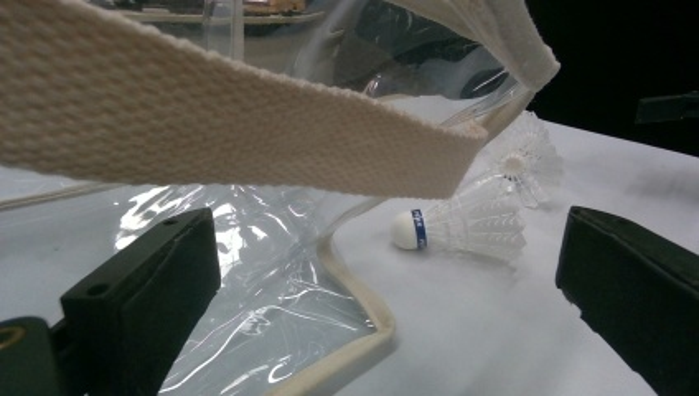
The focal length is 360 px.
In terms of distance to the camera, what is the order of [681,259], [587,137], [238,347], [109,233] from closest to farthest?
[681,259] < [238,347] < [109,233] < [587,137]

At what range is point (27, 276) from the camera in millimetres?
192

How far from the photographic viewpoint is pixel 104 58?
0.132 feet

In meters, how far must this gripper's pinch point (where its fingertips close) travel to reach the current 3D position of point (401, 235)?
0.127

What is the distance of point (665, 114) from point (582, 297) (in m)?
0.375

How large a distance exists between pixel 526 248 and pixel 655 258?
8.09 inches

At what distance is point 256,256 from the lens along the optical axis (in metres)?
0.219

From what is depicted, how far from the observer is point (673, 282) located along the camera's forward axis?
62 millimetres

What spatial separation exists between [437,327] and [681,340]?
131mm

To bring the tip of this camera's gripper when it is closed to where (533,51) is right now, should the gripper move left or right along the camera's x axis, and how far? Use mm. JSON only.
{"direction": "right", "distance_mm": 43}

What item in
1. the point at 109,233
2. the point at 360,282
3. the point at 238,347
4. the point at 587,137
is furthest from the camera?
the point at 587,137

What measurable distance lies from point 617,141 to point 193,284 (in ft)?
2.029

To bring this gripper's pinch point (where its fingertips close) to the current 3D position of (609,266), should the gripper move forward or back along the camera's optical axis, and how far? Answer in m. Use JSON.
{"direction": "back", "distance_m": 0.038}

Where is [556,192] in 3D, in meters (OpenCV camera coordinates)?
(0.201, -0.006, 0.347)

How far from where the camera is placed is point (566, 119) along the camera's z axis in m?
0.631

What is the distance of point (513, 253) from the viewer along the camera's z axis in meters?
0.231

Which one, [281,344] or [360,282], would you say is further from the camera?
[360,282]

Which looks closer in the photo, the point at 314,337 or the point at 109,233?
the point at 314,337

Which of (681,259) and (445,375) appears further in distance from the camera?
(445,375)

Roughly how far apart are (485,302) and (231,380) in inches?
5.51

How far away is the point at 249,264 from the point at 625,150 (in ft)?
1.692

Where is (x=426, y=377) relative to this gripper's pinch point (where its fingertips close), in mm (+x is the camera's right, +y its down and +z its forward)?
(24, 72, 45)

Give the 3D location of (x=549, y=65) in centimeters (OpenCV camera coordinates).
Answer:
(6.3, -4.2, 11.3)

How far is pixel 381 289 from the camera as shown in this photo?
8.17 inches

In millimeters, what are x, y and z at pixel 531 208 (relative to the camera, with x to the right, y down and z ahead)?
(159, 9, 312)

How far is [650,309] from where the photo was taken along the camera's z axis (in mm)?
67

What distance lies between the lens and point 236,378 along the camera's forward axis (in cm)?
14.5
